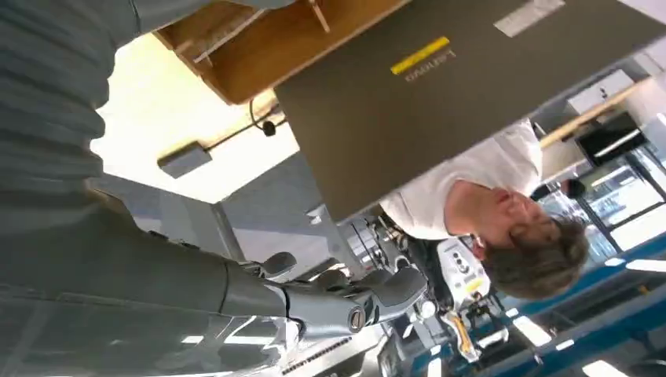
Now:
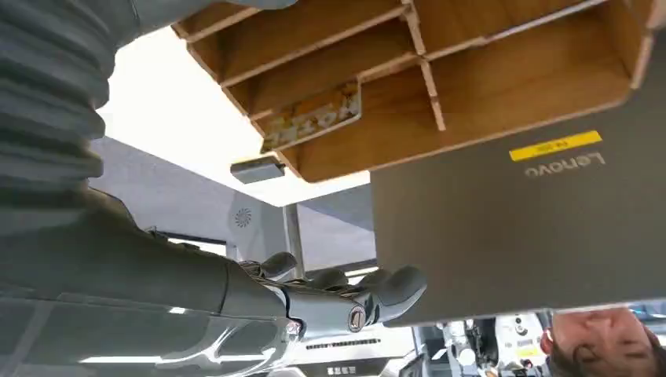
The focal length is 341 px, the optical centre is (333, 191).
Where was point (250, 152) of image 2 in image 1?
[173, 139]
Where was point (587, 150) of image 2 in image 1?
[443, 51]
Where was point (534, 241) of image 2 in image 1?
[425, 121]
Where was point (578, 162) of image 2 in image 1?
[439, 60]
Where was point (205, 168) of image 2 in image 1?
[131, 171]
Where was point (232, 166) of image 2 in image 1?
[159, 161]
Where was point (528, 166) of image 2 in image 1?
[406, 74]
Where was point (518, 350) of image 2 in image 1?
[467, 286]
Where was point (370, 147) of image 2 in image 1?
[279, 62]
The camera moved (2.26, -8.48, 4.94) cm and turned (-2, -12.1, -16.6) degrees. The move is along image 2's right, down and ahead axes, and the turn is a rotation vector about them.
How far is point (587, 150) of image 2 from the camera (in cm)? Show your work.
Same point in image 1: (443, 51)
Lens distortion: small
Without the rotation = (443, 51) rotated by (2, 12.1, 16.6) degrees = (575, 74)
Parallax in y = 74 - 150 = -76 px
Pixels from centre = 74 - 191 = -117 px
Depth = (focal length · move down - pixels from centre · move ahead) / parallax = (341 · (-8.48) - (-117) · 4.94) / (-76) = (-2891.68 - (-577.98)) / (-76) = -2313.7 / (-76) = 30.4 cm
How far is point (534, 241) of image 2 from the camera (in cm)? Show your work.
Same point in image 1: (425, 121)
Lens distortion: small
Without the rotation = (425, 121) rotated by (2, 12.1, 16.6) degrees = (529, 145)
Parallax in y = 145 - 241 = -96 px
Pixels from centre = 145 - 191 = -46 px
Depth = (focal length · move down - pixels from centre · move ahead) / parallax = (341 · (-8.48) - (-46) · 4.94) / (-96) = (-2891.68 - (-227.24)) / (-96) = -2664.44 / (-96) = 27.8 cm
